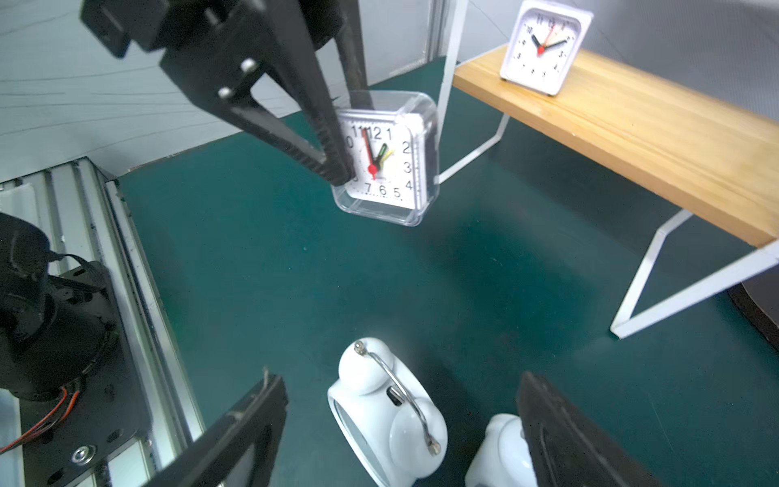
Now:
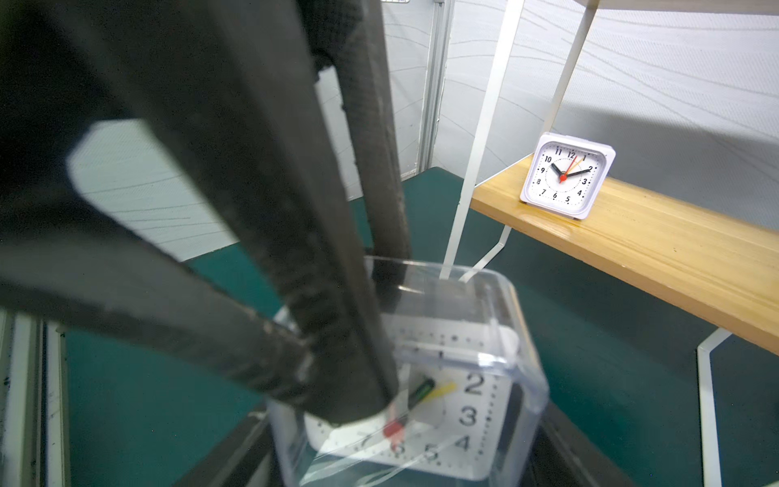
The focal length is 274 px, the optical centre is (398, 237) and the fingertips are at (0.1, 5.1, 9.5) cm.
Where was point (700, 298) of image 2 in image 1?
[633, 162]
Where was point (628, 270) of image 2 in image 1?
[577, 138]
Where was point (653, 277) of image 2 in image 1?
[597, 144]
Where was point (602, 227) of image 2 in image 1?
[573, 103]
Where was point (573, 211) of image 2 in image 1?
[547, 87]
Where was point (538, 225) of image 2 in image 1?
[515, 102]
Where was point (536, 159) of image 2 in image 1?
[517, 30]
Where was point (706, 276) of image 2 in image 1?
[646, 144]
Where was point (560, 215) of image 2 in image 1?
[535, 92]
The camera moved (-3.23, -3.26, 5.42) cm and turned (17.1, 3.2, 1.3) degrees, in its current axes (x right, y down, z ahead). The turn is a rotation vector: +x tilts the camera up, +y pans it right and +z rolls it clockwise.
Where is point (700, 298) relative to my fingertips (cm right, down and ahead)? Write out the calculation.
Same point in image 1: (633, 162)
Lens distortion: small
Without the rotation = (633, 162) rotated by (-17.1, -3.2, -1.3) degrees = (599, 242)
Parallax in x = 599 − 700 = -101 px
Pixels from centre = 599 − 398 = 201 px
Depth = (focal length × move right − pixels from centre × move ahead) ÷ parallax = (274 × (-3.23) − 201 × 5.42) ÷ (-101) = (-885.02 − 1089.42) ÷ (-101) = -1974.44 ÷ (-101) = 19.5 cm
Right of the camera ≈ 21.6 cm
Down from the camera ≈ 4.1 cm
Offset = (right, down, depth) − fingertips = (21.6, 4.1, 19.5) − (0.1, 5.1, 9.5) = (21.5, -1.0, 10.0) cm
Between the fingers? no
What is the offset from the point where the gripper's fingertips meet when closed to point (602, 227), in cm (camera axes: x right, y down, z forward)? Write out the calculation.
Same point in image 1: (573, 103)
Lens distortion: small
Without the rotation = (573, 103) rotated by (-17.1, -3.2, -1.3) degrees = (536, 193)
Parallax in x = 536 − 602 = -66 px
Pixels from centre = 536 − 398 = 138 px
Depth = (focal length × move right − pixels from centre × move ahead) ÷ parallax = (274 × (-3.23) − 138 × 5.42) ÷ (-66) = (-885.02 − 747.96) ÷ (-66) = -1632.98 ÷ (-66) = 24.7 cm
Right of the camera = (x − centre x) × depth ÷ focal length = (602 − 398) × 24.7 ÷ 274 = 18.4 cm
Down from the camera = (y − centre y) × depth ÷ focal length = (227 − 237) × 24.7 ÷ 274 = -0.9 cm
Offset = (right, down, depth) − fingertips = (18.4, -0.9, 24.7) − (0.1, 5.1, 9.5) = (18.3, -6.0, 15.2) cm
Between the fingers? no
